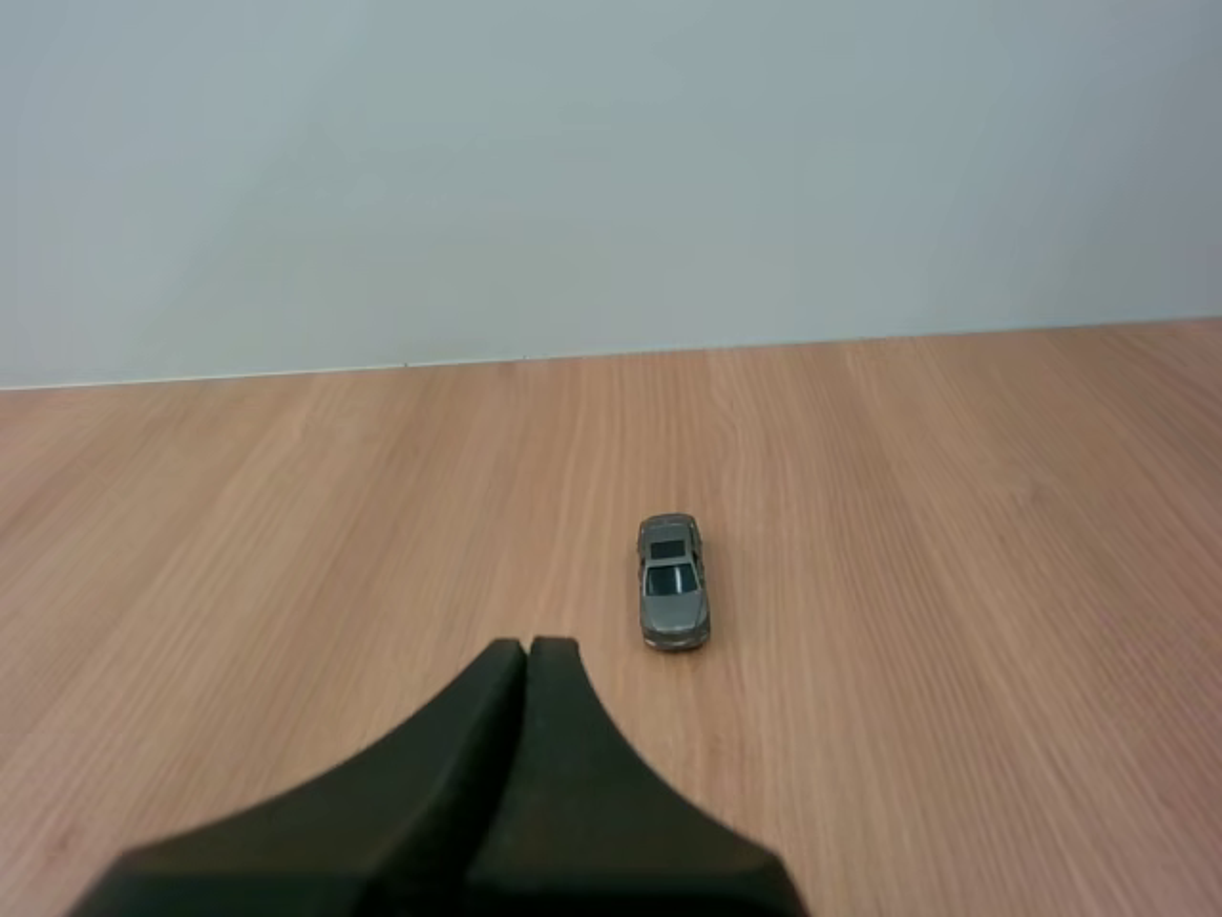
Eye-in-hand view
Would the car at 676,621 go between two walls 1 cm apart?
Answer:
no
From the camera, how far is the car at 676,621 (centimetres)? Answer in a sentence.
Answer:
From where the picture was taken, the car at 676,621 is about 27.4 cm away.
